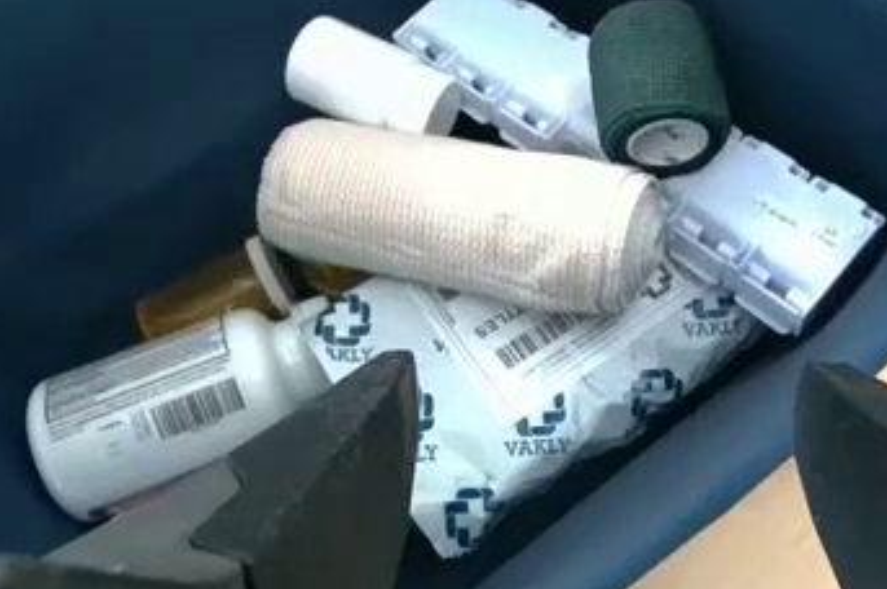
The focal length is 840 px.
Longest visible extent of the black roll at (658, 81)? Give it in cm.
around 6.9 cm
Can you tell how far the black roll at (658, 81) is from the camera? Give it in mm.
around 308 mm
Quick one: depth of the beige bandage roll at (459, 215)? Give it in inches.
around 12.2 in
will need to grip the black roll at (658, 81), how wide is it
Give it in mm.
around 49 mm
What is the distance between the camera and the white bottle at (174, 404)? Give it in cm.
around 35.5 cm
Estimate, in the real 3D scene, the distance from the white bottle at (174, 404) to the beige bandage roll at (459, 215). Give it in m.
around 0.154 m
